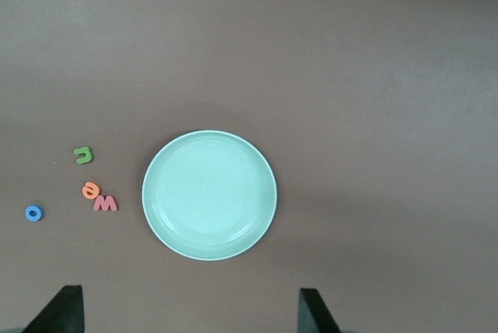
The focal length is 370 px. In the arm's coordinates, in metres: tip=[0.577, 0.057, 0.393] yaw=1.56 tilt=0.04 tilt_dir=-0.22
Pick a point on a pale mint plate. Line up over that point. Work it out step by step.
Pale mint plate: pixel (210, 185)
Where the gripper would land: (210, 161)
Offset right in the image: about -0.001 m
Offset up in the image: about -0.038 m
Image right, in the arm's axes = (cos(yaw), sin(yaw)) = (cos(1.56), sin(1.56)) = (0.011, 1.000)
Image up, in the arm's axes = (-sin(yaw), cos(yaw)) = (-1.000, 0.011)
Move = offset right * image right + offset up * image up = -0.001 * (0.011, 1.000) + (-0.038) * (-1.000, 0.011) = (0.038, -0.001) m
Goal = tip + move = (0.577, 0.057) + (0.038, -0.001) = (0.615, 0.056) m
Distance to move = sqrt(0.038^2 + (-0.001)^2) = 0.038 m
Lined up before moving (within 0.02 m)? 0.038 >= 0.02, so no
